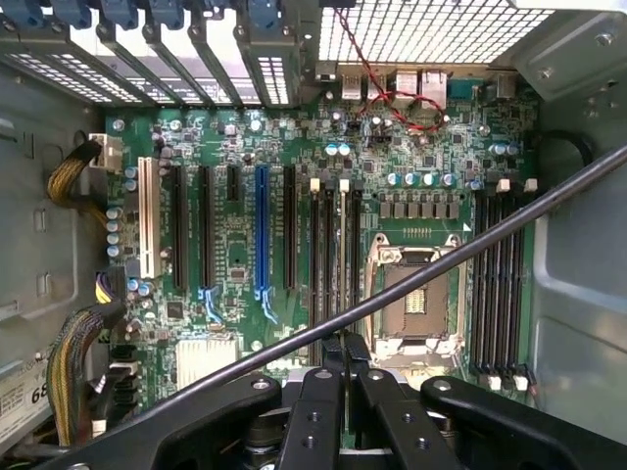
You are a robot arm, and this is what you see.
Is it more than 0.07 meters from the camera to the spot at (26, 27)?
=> Yes.
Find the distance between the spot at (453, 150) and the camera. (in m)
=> Roughly 0.288 meters.
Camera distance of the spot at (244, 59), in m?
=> Roughly 0.192 meters.
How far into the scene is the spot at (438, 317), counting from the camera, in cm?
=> Roughly 29.4 centimeters.
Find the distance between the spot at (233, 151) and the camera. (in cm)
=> Roughly 28.5 centimeters.
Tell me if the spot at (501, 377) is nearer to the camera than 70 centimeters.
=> Yes.
